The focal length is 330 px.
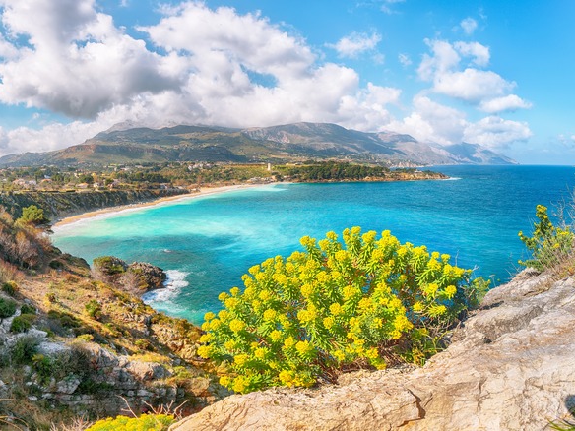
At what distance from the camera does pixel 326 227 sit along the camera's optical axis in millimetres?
62925

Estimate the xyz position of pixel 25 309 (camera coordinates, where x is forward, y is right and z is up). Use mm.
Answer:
(17108, -12913, -4634)

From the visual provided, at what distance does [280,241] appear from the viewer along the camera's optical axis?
54131 millimetres

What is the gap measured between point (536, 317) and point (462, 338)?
125 centimetres

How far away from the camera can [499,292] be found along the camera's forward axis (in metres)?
8.47

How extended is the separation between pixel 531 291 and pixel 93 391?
48.5 feet

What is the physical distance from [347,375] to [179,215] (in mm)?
79523

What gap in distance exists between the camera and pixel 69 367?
13.1 metres

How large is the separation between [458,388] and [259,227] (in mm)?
61662

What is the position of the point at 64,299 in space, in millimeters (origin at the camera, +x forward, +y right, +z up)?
(23669, -15252, -5767)

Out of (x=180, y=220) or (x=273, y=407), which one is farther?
(x=180, y=220)

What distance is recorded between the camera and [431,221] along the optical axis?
206 feet

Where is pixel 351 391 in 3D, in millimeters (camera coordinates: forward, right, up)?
(4898, 960, -2588)

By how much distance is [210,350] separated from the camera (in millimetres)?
7421

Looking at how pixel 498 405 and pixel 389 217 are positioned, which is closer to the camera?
pixel 498 405

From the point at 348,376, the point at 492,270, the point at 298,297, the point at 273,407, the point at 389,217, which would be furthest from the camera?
the point at 389,217

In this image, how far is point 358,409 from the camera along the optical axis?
14.0 ft

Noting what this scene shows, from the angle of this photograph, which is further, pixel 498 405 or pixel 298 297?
pixel 298 297

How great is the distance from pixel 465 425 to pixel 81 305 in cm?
2516

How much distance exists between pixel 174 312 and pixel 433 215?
195 feet

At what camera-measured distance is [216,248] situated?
51453 millimetres

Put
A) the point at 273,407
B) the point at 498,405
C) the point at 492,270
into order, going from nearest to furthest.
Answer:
the point at 498,405
the point at 273,407
the point at 492,270

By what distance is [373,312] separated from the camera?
564cm
